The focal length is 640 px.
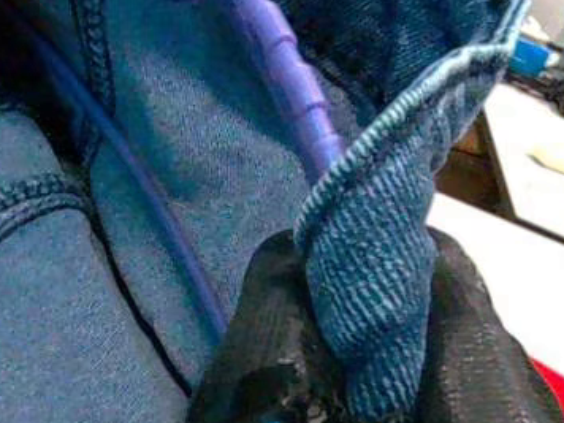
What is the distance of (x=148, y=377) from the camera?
4.98 inches

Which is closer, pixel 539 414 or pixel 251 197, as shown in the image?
pixel 539 414

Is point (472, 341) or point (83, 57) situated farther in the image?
point (83, 57)

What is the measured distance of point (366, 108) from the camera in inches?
4.47

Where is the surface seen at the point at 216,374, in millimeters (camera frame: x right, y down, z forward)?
(-7, 16, 63)

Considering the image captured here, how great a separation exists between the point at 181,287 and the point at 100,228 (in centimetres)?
3.1

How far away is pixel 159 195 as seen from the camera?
0.474 feet

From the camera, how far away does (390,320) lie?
0.204 ft

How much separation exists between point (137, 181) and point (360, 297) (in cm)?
9.8

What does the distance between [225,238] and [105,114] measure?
5.1 centimetres

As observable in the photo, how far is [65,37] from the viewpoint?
0.16m

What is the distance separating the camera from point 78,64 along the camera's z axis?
163 mm

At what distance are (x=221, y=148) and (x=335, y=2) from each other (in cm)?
3.9

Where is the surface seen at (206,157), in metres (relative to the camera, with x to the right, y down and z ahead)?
(-0.016, -0.011, 0.134)

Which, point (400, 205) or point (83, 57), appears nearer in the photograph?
point (400, 205)

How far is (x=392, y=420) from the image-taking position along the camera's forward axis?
62 mm

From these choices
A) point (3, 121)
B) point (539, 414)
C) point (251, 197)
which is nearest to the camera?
point (539, 414)

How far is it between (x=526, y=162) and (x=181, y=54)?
2.908 ft

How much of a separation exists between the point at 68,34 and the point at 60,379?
0.08m

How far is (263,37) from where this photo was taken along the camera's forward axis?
96 mm

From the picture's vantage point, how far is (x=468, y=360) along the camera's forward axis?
0.06 metres

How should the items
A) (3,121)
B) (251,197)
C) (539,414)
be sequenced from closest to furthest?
(539,414) < (251,197) < (3,121)

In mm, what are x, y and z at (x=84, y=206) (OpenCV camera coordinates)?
(-48, -1, 156)
